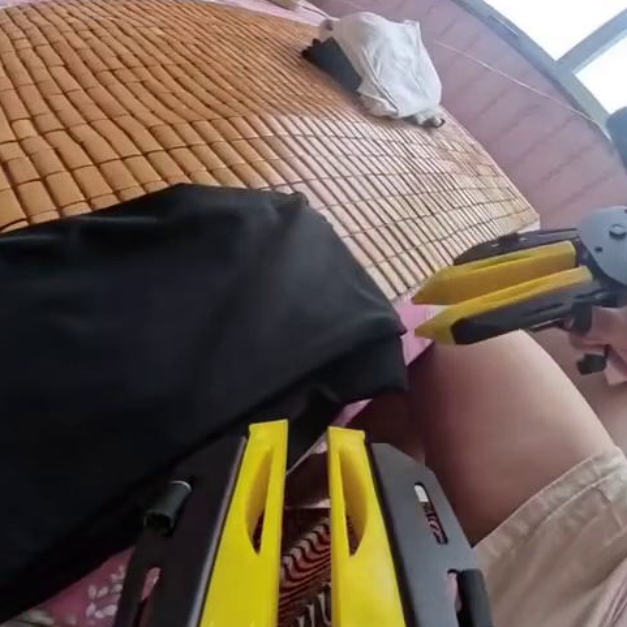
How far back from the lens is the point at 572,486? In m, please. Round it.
Approximately 0.23 m.
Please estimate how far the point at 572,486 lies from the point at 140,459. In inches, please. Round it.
Approximately 13 in.
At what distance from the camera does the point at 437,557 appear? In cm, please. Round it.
Approximately 6 cm.
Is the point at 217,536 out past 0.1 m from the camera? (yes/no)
No.
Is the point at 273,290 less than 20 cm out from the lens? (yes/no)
No.
